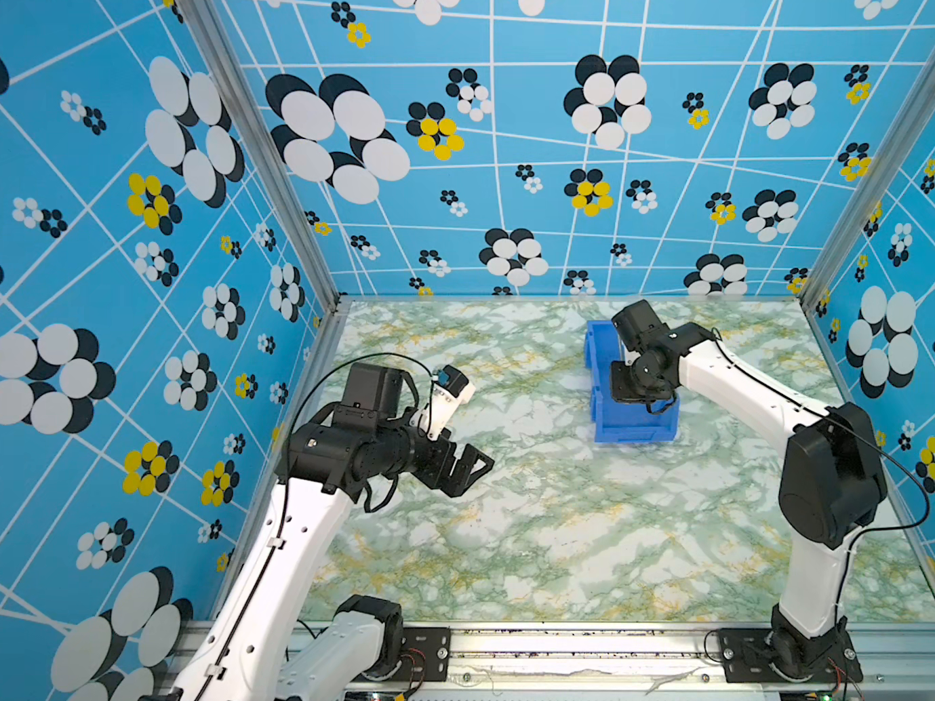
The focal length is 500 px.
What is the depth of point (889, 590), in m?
0.807
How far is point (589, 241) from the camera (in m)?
1.142
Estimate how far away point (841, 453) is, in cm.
55.3
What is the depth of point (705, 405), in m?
1.036
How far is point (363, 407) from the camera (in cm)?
54.6
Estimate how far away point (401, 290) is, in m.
1.256
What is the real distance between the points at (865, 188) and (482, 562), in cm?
102.6
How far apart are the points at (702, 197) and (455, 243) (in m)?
0.552
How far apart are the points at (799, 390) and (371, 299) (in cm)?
100.5
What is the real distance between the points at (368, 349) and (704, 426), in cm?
74.8
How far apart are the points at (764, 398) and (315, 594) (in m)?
0.747
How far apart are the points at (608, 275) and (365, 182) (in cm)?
58.3
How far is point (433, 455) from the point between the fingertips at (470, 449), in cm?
10.4
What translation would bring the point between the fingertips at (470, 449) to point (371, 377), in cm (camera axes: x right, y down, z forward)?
-8.4, -11.7, -17.7
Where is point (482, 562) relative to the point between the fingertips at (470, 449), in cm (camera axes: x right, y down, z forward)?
0.5, 21.4, 11.2
